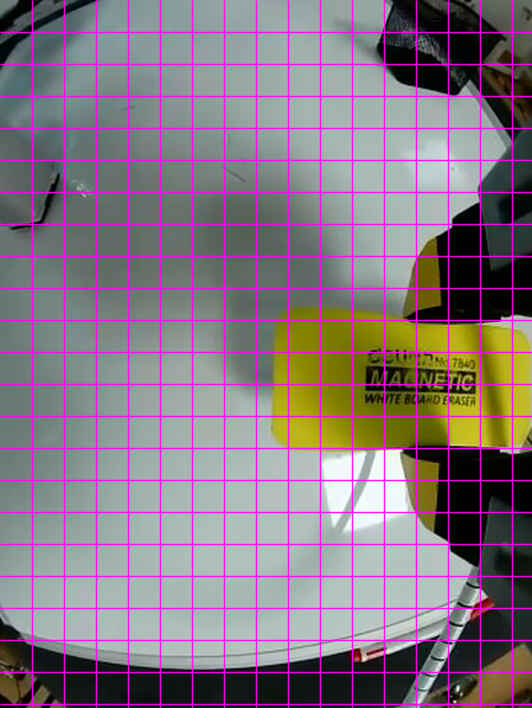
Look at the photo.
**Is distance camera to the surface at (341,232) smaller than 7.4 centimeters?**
nope

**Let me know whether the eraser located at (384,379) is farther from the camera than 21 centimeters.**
nope

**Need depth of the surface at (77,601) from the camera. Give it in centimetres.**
approx. 16.2 centimeters

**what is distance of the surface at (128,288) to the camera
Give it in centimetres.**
approx. 17.9 centimeters

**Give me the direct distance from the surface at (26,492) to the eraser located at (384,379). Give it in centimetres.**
approx. 23.9 centimeters

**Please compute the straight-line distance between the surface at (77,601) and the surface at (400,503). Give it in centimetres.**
approx. 25.1 centimeters

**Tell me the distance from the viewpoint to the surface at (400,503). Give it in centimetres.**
approx. 17.1 centimeters

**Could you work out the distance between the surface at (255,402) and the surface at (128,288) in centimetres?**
approx. 10.2 centimeters

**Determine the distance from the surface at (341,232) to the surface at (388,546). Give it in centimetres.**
approx. 19.9 centimeters

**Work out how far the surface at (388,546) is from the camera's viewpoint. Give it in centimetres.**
approx. 16.9 centimeters

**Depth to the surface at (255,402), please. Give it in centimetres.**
approx. 17.5 centimeters

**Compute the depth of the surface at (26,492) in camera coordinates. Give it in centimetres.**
approx. 16.9 centimeters

